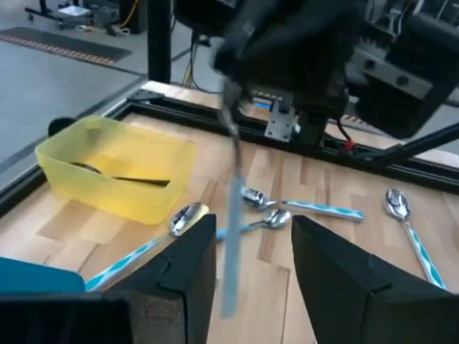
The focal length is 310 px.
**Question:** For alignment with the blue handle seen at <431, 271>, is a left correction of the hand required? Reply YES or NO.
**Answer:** NO

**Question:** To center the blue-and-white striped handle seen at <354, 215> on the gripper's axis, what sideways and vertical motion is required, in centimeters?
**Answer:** The in-plane displacement from the gripper axis to the blue-and-white striped handle seen at <354, 215> amounts to 18.1 centimeters right and 16.6 centimeters down.

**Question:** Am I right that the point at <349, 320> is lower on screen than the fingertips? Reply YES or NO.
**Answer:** YES.

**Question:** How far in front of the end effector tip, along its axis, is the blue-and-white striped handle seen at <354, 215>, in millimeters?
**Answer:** The axial distance from the jaws to the blue-and-white striped handle seen at <354, 215> is 327 millimeters.

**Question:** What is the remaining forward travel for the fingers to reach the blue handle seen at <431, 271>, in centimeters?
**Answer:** Measured along the approach axis, the fingertips are short of the blue handle seen at <431, 271> by 23.9 centimeters.

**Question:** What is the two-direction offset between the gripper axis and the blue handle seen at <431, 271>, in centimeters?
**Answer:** The sideways and vertical offset from the gripper's axis to the blue handle seen at <431, 271> is 25.4 centimeters right and 20.1 centimeters down.

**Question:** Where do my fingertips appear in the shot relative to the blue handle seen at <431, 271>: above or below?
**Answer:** The fingertips appear above the blue handle seen at <431, 271> in the shot.

